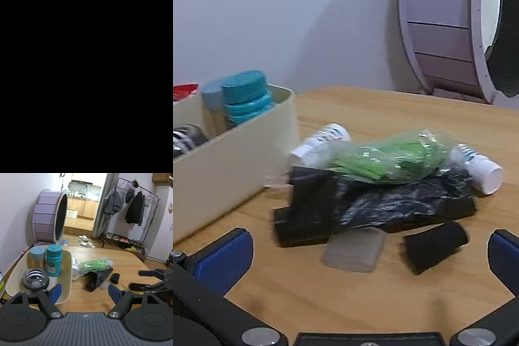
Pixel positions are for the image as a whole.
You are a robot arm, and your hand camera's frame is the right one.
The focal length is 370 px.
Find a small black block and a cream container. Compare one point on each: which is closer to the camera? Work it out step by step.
Small black block: pixel (434, 246), depth ≈ 23.0 cm
Cream container: pixel (213, 182), depth ≈ 27.9 cm
Comparison: 23.0 < 27.9
Closer to the camera: small black block
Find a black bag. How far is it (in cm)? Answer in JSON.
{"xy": [385, 202], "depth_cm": 25.9}
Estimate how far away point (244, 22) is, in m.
0.92
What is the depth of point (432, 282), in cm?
21.9
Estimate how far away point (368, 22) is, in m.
1.24
